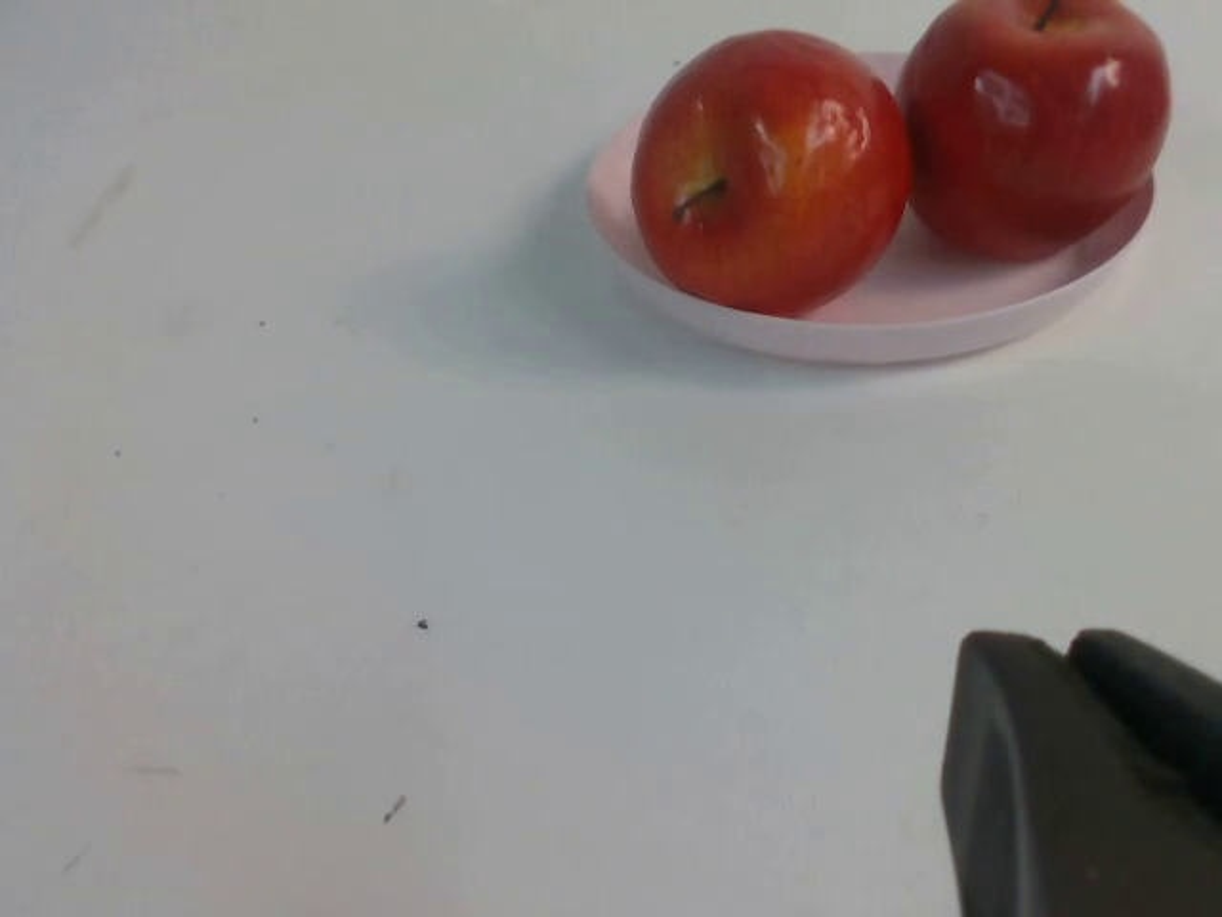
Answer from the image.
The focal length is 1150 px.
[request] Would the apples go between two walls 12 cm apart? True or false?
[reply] true
